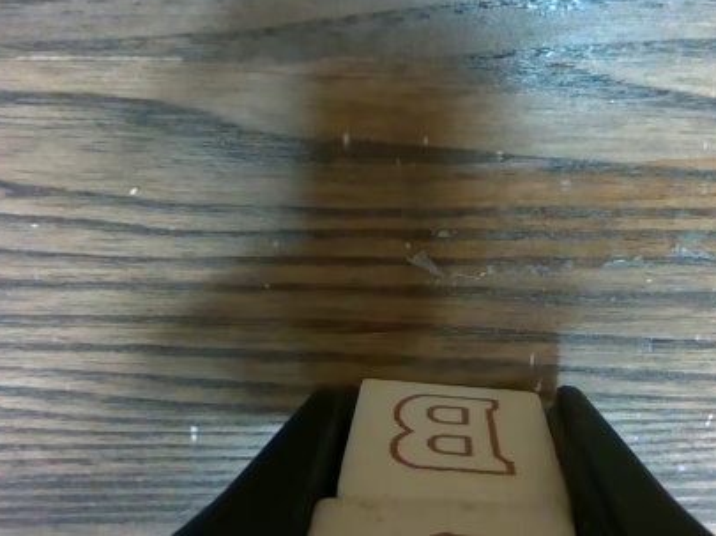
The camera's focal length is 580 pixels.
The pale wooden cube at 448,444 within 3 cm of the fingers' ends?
Yes.

